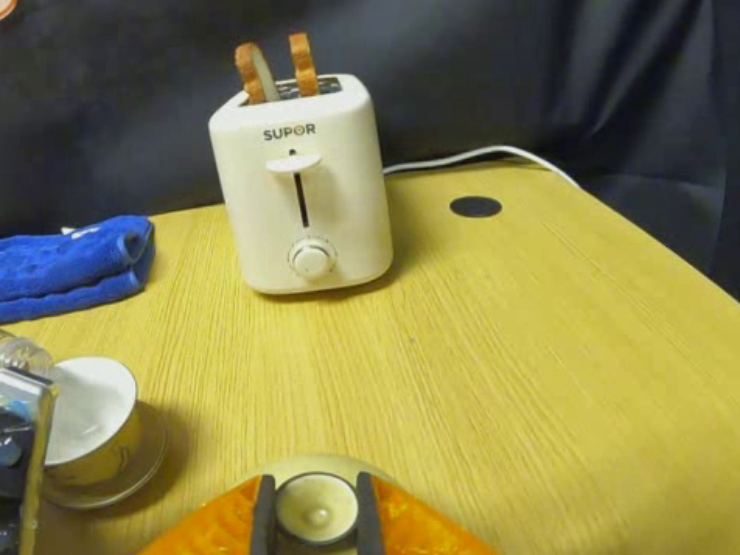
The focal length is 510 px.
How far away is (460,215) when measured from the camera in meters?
0.505

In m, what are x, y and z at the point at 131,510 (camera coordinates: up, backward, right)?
(-0.143, -0.217, -0.124)

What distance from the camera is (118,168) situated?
568 mm

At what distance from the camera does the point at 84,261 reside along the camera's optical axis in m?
0.420

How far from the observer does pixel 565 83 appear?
542 millimetres

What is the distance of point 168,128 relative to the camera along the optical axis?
0.552 metres

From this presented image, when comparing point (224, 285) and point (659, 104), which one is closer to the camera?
point (224, 285)

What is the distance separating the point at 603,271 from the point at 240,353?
29.8 cm

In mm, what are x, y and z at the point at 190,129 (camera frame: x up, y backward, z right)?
(207, -558, -217)

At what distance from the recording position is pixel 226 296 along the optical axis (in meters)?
0.421

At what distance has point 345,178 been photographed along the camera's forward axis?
1.140 ft

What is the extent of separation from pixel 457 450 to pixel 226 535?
0.164m

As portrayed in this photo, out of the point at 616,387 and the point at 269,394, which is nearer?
the point at 616,387

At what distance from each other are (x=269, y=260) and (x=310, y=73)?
186 millimetres

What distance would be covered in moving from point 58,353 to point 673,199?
0.763m

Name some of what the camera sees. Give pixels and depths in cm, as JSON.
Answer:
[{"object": "wooden table", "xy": [566, 400], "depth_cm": 26.6}, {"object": "teacup lid", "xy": [314, 506], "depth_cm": 13.0}, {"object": "white toaster", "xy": [302, 182], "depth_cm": 34.3}, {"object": "mount", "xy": [14, 462], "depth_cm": 14.0}, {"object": "folded blue towel", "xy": [45, 265], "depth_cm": 44.2}]

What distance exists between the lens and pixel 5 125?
494 millimetres
